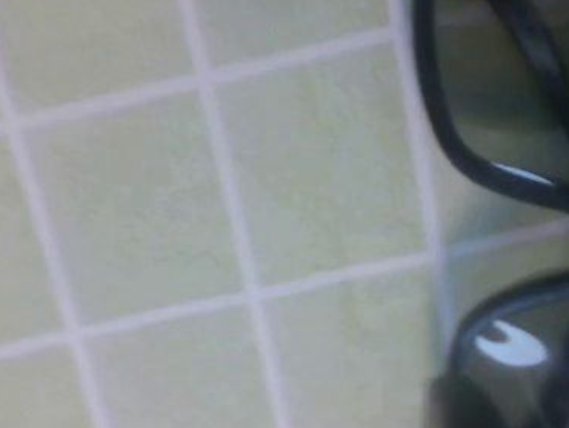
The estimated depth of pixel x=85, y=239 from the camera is 7.9in.
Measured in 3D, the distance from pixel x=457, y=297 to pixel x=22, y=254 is 3.8in.
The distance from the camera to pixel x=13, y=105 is 7.7in.
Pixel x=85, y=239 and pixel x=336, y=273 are 2.2in apart.
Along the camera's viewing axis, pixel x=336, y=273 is 8.1in out.
